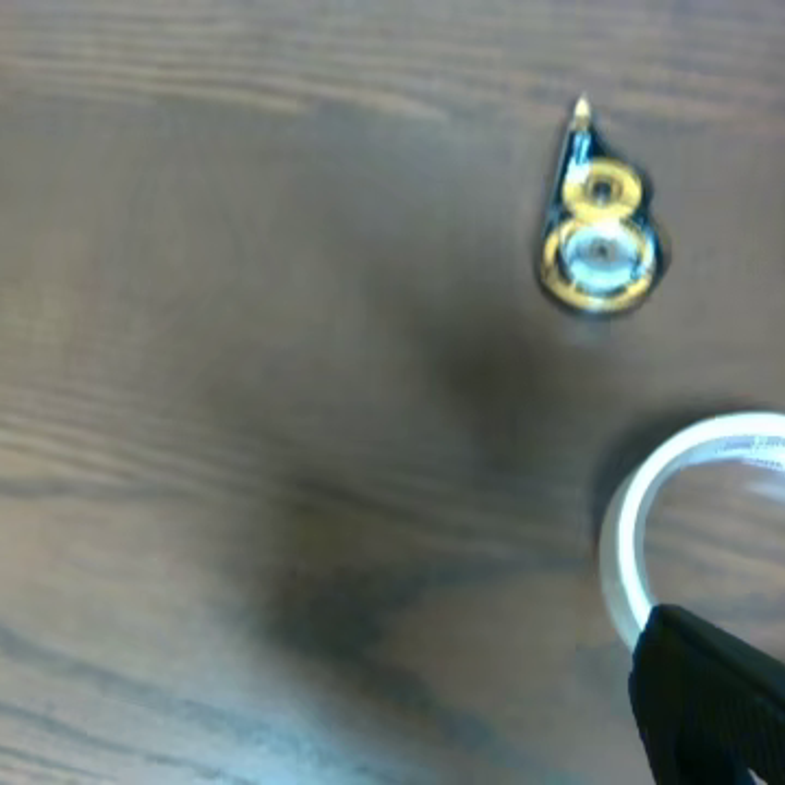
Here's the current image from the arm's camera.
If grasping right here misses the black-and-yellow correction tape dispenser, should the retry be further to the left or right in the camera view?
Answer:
right
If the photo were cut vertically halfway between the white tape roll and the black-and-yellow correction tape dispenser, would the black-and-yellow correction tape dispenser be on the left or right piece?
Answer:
left
